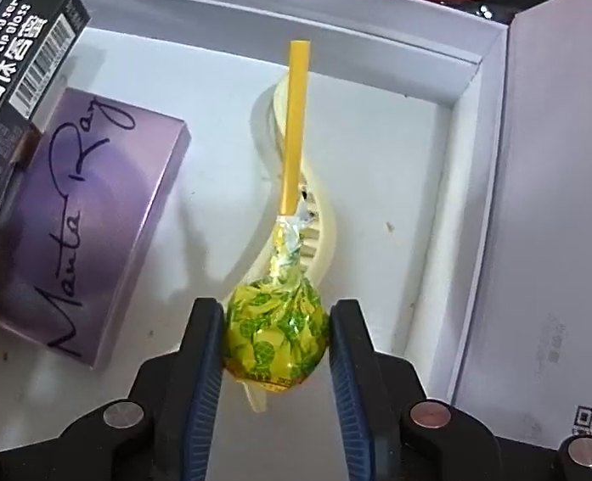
Compute the depth of the surface at [267, 476] in camera coordinates. -> 0.166 m
Compute the depth of the surface at [201, 186] in camera coordinates. -> 0.182 m
Compute the depth of the surface at [422, 281] in camera coordinates. -> 0.176 m
Compute the depth of the surface at [284, 398] in camera coordinates. -> 0.171 m
Compute the depth of the surface at [179, 465] in camera coordinates. -> 0.073 m
Compute the depth of the surface at [6, 459] in camera coordinates. -> 0.070 m
